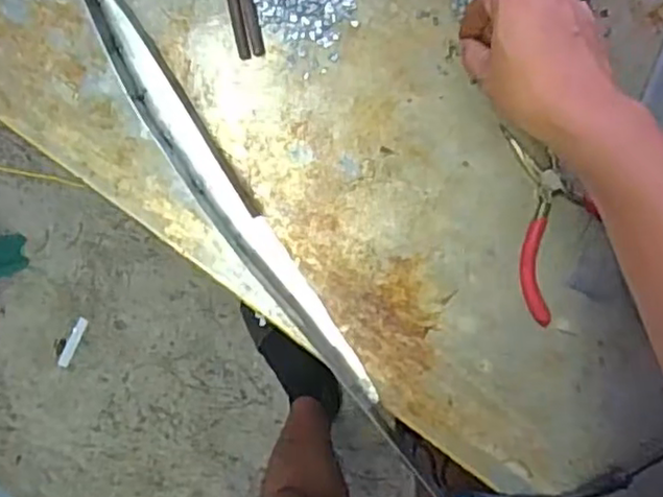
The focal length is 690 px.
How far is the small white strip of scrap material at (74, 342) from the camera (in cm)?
133.4
